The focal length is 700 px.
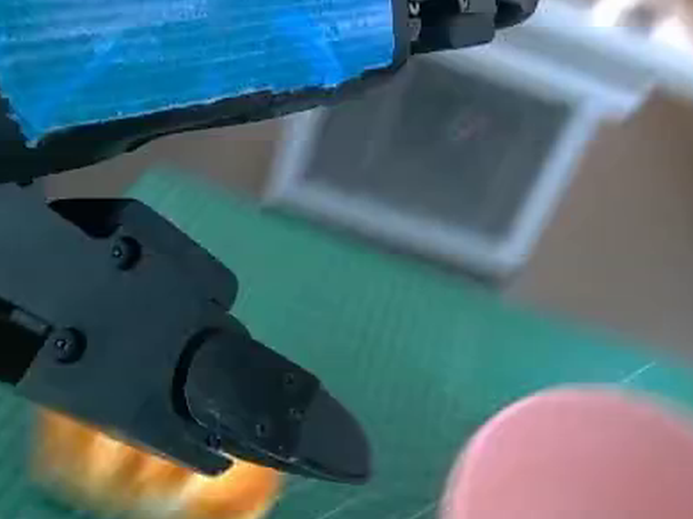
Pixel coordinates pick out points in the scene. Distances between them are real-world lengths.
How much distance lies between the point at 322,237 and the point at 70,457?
232 millimetres

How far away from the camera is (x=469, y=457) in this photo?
27.2 cm

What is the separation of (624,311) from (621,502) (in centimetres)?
135.8

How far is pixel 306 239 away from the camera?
1.615 feet

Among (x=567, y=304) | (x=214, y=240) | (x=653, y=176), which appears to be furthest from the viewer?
(x=653, y=176)

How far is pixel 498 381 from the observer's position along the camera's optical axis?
0.44 meters

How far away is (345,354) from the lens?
1.391 ft

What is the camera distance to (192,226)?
0.47 meters

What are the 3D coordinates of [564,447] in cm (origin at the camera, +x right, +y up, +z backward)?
(10.1, -8.7, -32.4)

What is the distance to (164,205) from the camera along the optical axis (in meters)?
0.48

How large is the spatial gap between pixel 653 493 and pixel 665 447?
0.02m

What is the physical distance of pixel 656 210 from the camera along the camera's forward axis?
200.2 cm

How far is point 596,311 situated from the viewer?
1573 millimetres

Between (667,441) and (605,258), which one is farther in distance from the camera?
(605,258)

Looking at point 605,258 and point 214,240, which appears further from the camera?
point 605,258

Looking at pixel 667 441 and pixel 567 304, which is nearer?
pixel 667 441

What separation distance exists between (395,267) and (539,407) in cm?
20.7

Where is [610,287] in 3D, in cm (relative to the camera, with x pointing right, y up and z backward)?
(64.0, -6.7, -165.3)

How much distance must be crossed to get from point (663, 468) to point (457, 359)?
145mm

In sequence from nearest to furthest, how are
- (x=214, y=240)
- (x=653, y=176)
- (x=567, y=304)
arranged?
(x=214, y=240) < (x=567, y=304) < (x=653, y=176)

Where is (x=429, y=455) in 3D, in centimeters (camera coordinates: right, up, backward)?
(4.6, -10.6, -38.6)

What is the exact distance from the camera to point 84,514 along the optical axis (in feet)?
1.05

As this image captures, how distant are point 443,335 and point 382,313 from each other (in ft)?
0.14
